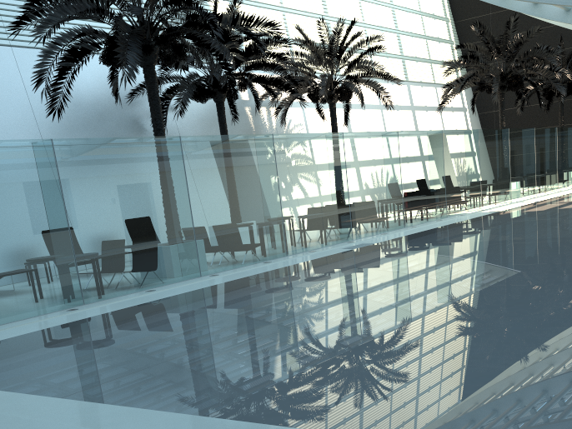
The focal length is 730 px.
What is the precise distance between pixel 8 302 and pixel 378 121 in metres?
24.9

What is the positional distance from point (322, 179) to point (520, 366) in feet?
41.5

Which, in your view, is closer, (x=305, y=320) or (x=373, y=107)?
(x=305, y=320)

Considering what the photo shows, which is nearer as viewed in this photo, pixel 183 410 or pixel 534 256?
pixel 183 410

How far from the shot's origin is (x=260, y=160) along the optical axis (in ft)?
53.3

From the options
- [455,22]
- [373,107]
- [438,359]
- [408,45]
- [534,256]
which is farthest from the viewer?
[455,22]

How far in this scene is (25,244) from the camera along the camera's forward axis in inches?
453

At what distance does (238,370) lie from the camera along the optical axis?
657 cm

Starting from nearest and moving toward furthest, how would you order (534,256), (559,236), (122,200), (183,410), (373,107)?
(183,410)
(534,256)
(122,200)
(559,236)
(373,107)

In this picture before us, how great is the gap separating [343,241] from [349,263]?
14.5ft

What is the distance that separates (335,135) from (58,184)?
27.0ft

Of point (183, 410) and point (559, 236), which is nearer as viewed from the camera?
point (183, 410)

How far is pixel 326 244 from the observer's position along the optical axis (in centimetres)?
1804

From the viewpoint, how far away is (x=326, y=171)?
18.2 metres

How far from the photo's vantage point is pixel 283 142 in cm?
1692

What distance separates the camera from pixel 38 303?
37.9ft

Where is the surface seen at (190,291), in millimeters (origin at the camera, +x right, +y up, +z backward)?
(-1660, -1325, -12715)

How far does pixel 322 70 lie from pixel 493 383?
21.5 meters

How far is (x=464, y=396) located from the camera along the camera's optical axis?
196 inches

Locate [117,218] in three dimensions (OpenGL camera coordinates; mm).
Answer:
(-2912, -92, -12982)

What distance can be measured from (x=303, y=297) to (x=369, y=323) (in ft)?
8.43

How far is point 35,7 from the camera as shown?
14.1 meters

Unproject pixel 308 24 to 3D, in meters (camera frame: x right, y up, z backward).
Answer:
(0.94, 7.34, -31.58)
